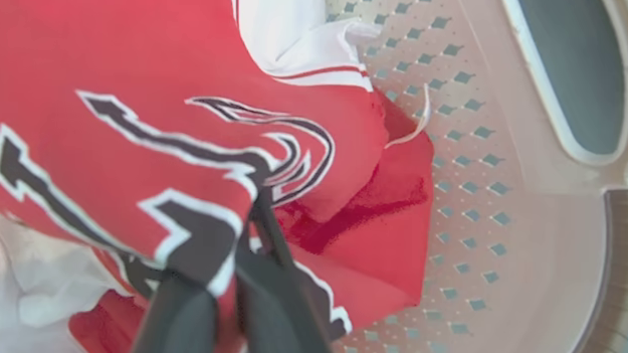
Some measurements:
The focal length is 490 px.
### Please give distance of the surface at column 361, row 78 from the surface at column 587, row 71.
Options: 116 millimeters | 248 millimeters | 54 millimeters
248 millimeters

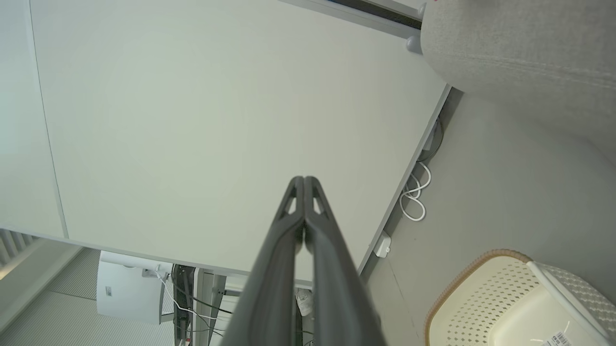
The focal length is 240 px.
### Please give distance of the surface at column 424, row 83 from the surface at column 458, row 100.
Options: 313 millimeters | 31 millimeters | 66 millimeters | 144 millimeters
144 millimeters

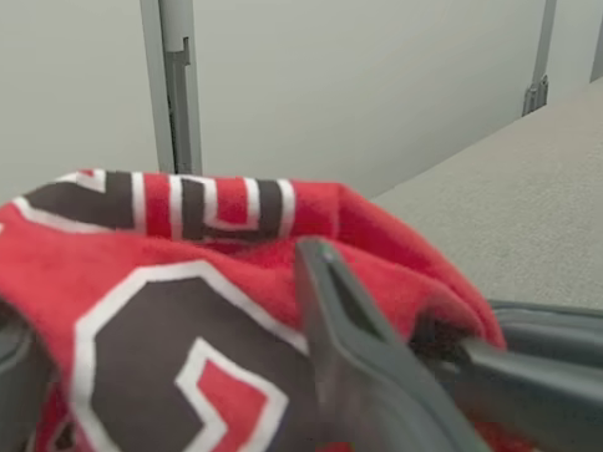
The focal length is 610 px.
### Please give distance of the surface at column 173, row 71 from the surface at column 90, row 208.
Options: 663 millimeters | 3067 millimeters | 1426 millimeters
663 millimeters

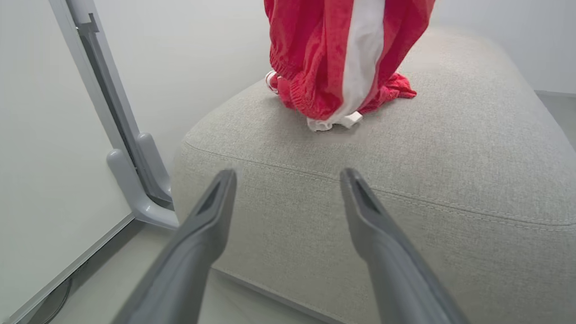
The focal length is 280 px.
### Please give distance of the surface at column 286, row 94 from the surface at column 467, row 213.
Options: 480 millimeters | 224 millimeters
224 millimeters

